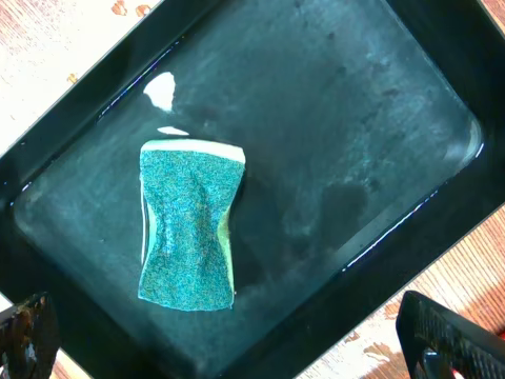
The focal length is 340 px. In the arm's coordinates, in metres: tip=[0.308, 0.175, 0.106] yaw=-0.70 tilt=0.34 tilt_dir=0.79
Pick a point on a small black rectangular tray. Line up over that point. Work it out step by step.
Small black rectangular tray: at (481, 117)
Spot straight below the gripper: (223, 238)
Offset right in the image ≈ 0.156 m
Offset up in the image ≈ 0.066 m
Image right, in the arm's axes = (cos(yaw), sin(yaw)) = (cos(-0.70), sin(-0.70)) = (0.765, -0.644)
Image up, in the arm's axes = (-sin(yaw), cos(yaw)) = (0.644, 0.765)
Move = offset right × image right + offset up × image up = 0.156 × (0.765, -0.644) + 0.066 × (0.644, 0.765) = (0.162, -0.050) m
Target = tip + move = (0.308, 0.175) + (0.162, -0.050) = (0.470, 0.125) m
Length of the move = √(0.162² + (-0.050)²) = 0.170 m
Lined up to begin with (within 0.02 m)? 0.170 ≥ 0.02, so no
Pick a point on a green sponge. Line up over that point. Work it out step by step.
Green sponge: at (188, 231)
Spot straight below the gripper: (223, 238)
Offset right in the image ≈ -0.017 m
Offset up in the image ≈ 0.004 m
Image right, in the arm's axes = (cos(yaw), sin(yaw)) = (cos(-0.70), sin(-0.70)) = (0.765, -0.644)
Image up, in the arm's axes = (-sin(yaw), cos(yaw)) = (0.644, 0.765)
Move = offset right × image right + offset up × image up = -0.017 × (0.765, -0.644) + 0.004 × (0.644, 0.765) = (-0.010, 0.014) m
Target = tip + move = (0.308, 0.175) + (-0.010, 0.014) = (0.298, 0.189) m
Length of the move = √((-0.010)² + 0.014²) = 0.017 m
Lined up to begin with (within 0.02 m)? 0.017 < 0.02, so yes
